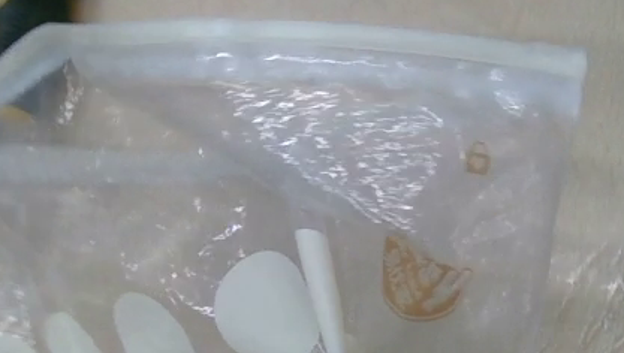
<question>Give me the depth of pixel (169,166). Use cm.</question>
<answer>24</answer>
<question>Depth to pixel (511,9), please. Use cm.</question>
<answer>22</answer>
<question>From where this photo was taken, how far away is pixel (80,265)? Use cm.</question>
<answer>24</answer>
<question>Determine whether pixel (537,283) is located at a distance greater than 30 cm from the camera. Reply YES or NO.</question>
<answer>NO</answer>
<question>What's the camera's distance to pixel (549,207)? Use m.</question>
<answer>0.20</answer>
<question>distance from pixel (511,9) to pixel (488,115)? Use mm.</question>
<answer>39</answer>
